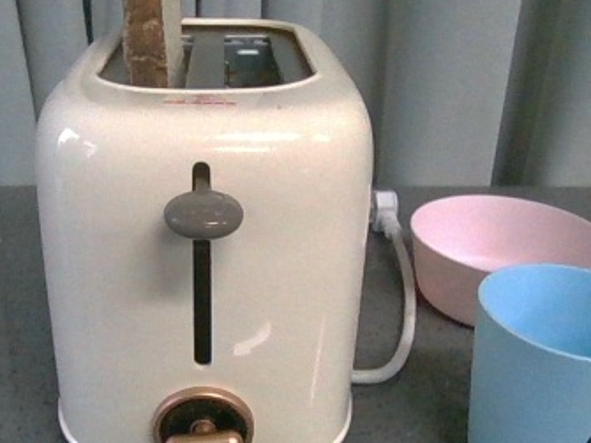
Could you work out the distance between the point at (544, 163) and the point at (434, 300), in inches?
11.1 in

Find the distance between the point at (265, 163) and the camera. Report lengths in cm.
23.2 cm

